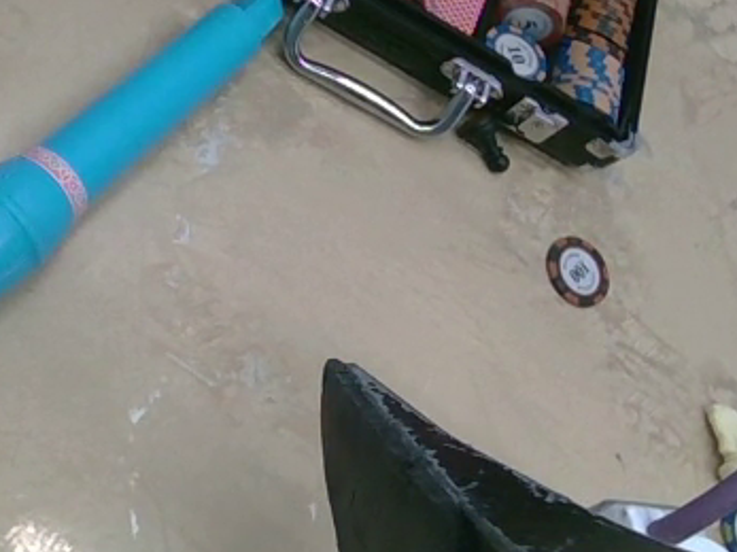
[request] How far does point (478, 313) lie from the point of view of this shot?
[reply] roughly 19.2 in
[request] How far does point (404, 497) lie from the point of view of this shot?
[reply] roughly 4.0 in
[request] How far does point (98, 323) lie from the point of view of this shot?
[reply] roughly 15.0 in
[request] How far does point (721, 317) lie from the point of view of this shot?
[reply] roughly 22.7 in
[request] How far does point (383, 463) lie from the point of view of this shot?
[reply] roughly 4.3 in
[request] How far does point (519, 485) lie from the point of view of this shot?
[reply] roughly 3.9 in
